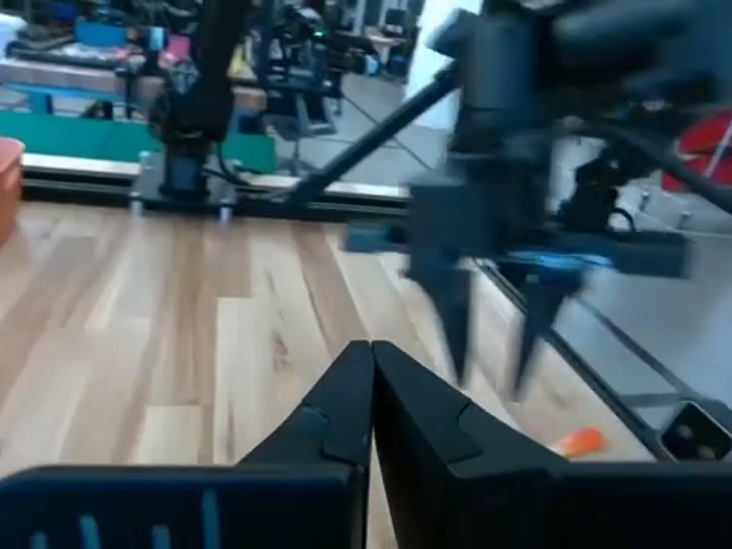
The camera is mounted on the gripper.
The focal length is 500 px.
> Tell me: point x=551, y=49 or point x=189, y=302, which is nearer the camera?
point x=551, y=49
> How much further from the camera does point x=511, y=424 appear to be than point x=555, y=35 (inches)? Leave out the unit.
5.7
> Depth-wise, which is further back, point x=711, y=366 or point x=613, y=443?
point x=711, y=366
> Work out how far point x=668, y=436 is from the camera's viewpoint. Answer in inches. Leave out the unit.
14.5
